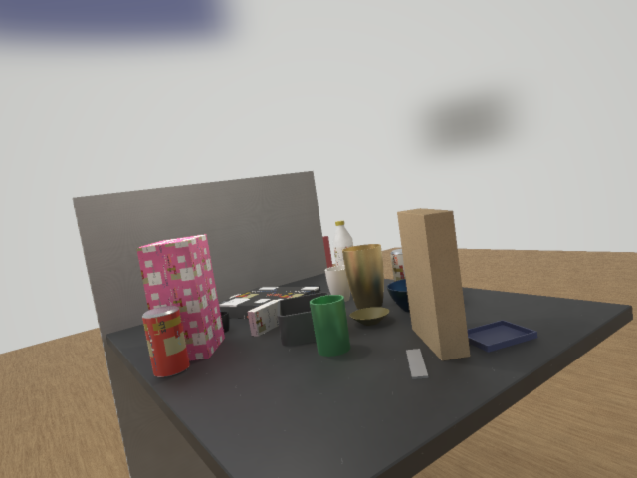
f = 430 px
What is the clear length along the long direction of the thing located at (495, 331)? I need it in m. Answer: 0.095
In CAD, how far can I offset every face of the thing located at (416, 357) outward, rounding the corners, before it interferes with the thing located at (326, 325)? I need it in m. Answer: 0.107
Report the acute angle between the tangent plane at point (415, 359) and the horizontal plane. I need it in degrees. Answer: 0
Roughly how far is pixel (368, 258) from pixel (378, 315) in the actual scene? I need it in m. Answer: 0.137
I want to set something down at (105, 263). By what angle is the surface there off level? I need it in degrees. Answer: 90
